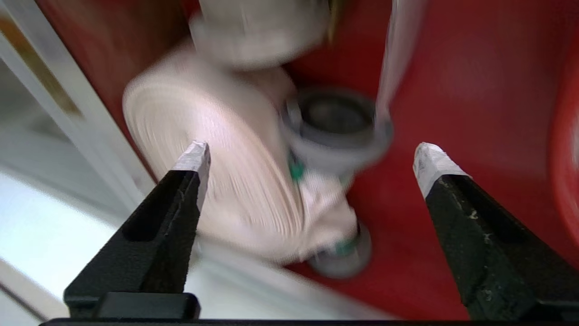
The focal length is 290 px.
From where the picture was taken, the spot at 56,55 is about 10 inches away.
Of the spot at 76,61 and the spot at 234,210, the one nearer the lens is the spot at 76,61.
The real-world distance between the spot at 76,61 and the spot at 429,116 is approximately 14 inches.
